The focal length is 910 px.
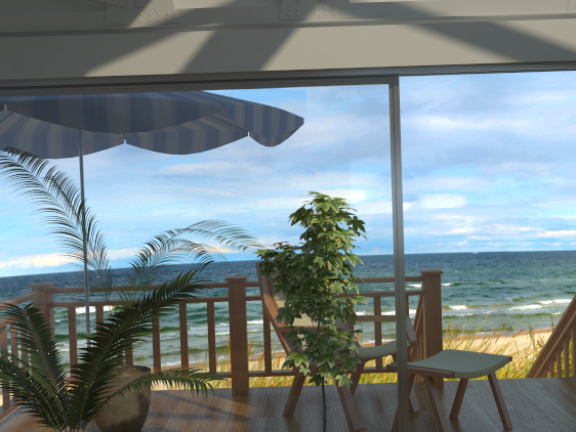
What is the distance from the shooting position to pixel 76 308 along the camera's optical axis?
4.57 meters

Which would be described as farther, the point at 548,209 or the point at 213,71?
the point at 548,209

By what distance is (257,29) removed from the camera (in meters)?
4.39

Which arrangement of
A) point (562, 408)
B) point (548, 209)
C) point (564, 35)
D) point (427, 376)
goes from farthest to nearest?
point (548, 209)
point (562, 408)
point (427, 376)
point (564, 35)

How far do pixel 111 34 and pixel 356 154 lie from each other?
1.32 meters

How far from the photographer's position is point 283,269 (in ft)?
13.1

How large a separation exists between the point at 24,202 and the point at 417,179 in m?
7.11

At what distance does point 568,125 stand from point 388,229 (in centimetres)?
702

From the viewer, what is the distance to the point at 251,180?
4532 mm

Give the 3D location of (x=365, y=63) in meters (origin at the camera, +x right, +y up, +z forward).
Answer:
(0.37, 0.73, 4.38)

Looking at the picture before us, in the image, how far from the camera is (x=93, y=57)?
441 cm

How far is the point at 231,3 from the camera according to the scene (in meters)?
4.49

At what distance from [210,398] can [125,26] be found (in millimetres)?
1890

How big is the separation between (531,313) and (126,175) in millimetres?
7571

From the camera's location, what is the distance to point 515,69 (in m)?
4.41

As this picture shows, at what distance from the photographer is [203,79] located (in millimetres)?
4444

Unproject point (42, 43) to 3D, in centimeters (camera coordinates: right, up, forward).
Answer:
(-118, 83, 441)

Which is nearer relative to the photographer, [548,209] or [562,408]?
[562,408]

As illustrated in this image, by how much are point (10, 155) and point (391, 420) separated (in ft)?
7.60

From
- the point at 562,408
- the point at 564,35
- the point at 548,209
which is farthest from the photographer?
the point at 548,209

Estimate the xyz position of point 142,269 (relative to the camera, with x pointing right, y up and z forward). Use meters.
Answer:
(-0.72, -0.27, 4.55)

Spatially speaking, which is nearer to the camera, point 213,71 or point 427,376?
point 213,71

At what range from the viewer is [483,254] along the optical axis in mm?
11025
